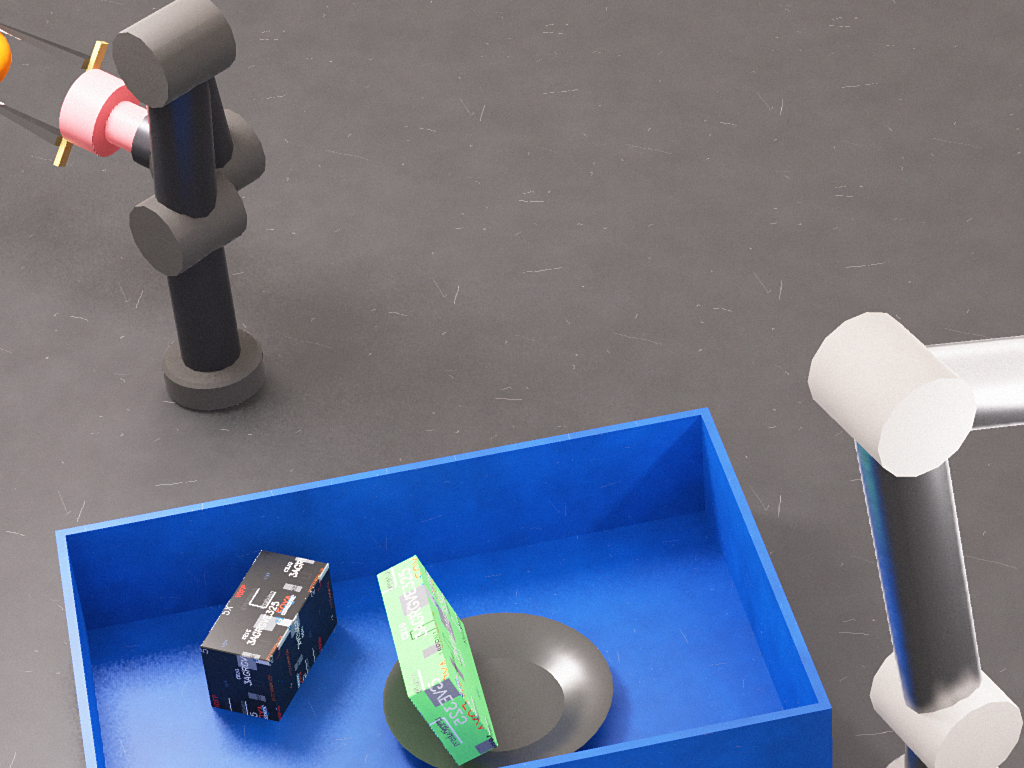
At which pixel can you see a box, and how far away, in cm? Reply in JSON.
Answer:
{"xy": [436, 661], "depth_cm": 251.5}

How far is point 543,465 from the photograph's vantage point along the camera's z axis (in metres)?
2.747

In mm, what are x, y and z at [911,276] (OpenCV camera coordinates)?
(408, -110, 3082)

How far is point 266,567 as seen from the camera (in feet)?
8.834

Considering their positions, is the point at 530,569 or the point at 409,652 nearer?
the point at 409,652

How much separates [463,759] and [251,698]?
211mm

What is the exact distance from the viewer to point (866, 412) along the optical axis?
214.1 centimetres

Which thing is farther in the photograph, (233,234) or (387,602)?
(233,234)

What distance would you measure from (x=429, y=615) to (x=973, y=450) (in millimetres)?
607

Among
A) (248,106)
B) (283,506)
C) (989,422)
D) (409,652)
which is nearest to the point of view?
(989,422)

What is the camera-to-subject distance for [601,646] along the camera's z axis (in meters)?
2.690

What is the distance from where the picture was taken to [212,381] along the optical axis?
297.5cm

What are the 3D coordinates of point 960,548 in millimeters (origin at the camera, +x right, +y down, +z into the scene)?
(340, 125, 2287)

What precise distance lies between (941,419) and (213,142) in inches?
37.03

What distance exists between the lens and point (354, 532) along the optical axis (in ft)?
9.020

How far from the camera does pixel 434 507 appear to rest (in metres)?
2.751

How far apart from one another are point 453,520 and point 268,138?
0.752 m

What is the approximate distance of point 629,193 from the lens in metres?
3.231
